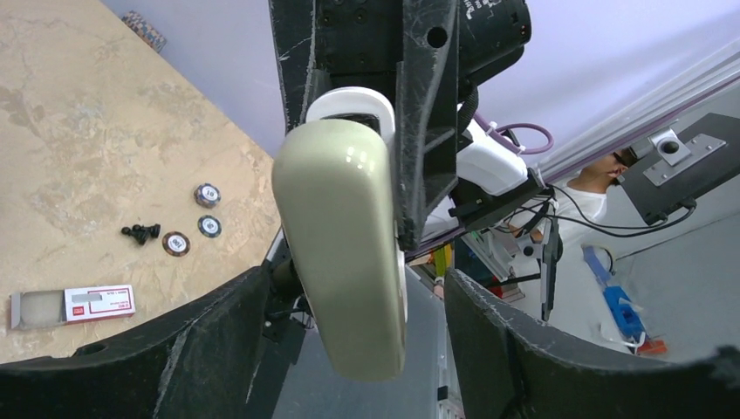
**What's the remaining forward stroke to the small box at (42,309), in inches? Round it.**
The small box at (42,309): 4 inches.

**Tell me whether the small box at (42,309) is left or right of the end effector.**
My answer: left.

